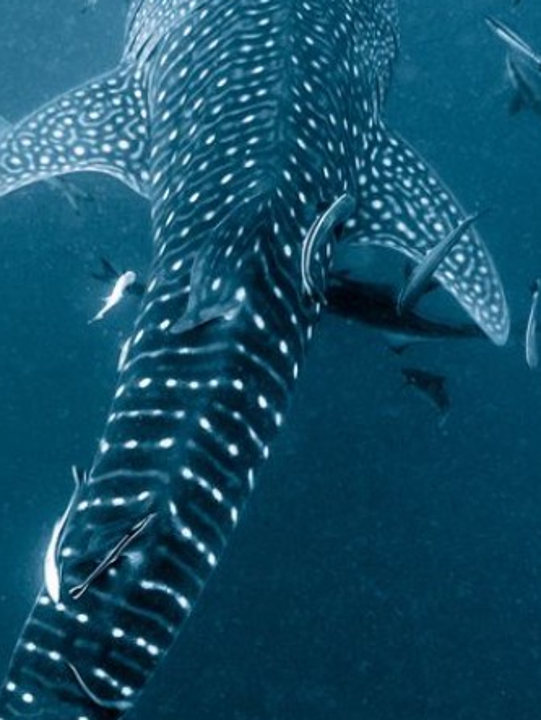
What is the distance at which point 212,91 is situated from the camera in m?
4.23

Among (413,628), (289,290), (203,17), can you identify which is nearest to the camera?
(289,290)

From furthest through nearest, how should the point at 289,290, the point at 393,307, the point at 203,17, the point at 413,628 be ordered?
the point at 413,628 → the point at 203,17 → the point at 393,307 → the point at 289,290

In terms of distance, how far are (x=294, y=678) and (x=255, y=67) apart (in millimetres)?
3797

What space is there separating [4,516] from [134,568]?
3.37 meters

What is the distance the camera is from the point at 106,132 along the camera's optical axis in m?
5.30

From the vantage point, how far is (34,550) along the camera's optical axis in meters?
5.32

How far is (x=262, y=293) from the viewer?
10.4 feet

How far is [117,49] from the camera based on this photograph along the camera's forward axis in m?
7.41

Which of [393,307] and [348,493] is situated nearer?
[393,307]

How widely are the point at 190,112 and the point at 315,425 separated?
8.50 ft

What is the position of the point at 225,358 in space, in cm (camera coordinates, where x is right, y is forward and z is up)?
(-17, 296, 0)

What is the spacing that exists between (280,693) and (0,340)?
10.8 feet

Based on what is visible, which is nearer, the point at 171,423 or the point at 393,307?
the point at 171,423

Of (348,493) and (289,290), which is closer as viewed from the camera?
(289,290)

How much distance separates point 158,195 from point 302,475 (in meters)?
2.53

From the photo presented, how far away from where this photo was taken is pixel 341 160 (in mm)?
4201

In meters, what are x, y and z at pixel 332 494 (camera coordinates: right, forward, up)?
(0.43, 5.92, -1.00)

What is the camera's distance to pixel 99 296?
6.10 metres

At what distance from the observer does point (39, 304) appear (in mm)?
6153

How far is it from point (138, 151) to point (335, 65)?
1.36 m

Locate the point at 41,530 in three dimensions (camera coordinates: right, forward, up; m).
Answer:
(-1.59, 5.40, -1.18)

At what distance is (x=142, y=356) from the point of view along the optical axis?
313 cm
